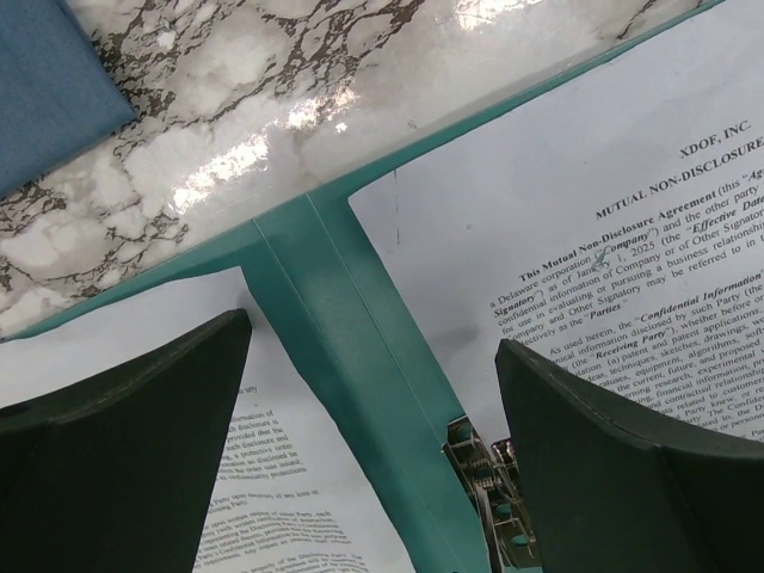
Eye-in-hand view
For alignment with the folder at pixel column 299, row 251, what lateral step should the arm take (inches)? Probably 0.9 inches to the left.
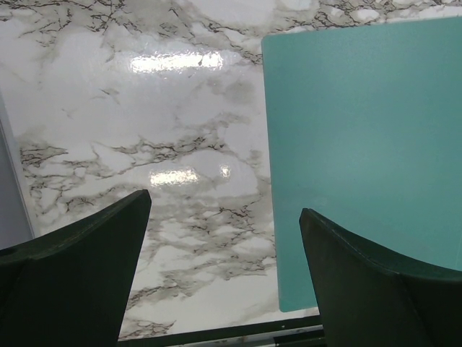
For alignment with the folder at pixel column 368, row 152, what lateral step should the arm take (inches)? Probably 5.8 inches to the right.
